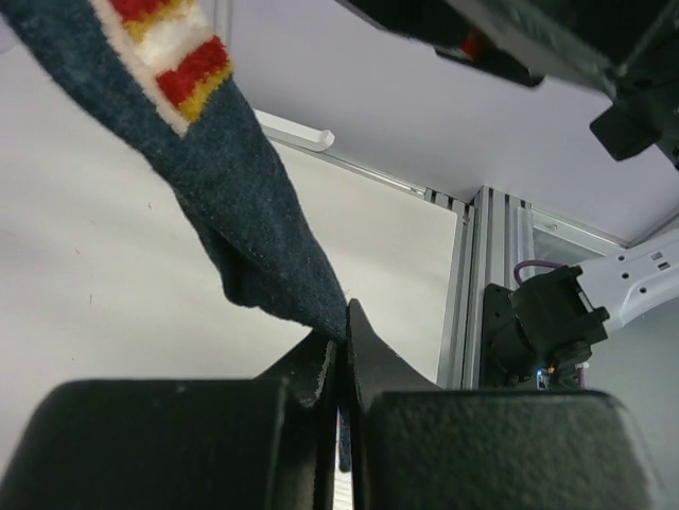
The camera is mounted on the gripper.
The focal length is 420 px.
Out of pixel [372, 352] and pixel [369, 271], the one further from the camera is pixel [369, 271].
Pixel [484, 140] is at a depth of 643 millimetres.
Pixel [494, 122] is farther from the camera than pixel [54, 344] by 229 millimetres.
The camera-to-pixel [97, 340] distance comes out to 400 millimetres.
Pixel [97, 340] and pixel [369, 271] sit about 313 millimetres from each other.
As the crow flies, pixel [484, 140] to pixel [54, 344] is 612 millimetres.
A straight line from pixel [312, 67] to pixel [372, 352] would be 606 millimetres long.
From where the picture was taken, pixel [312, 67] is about 616 millimetres away.
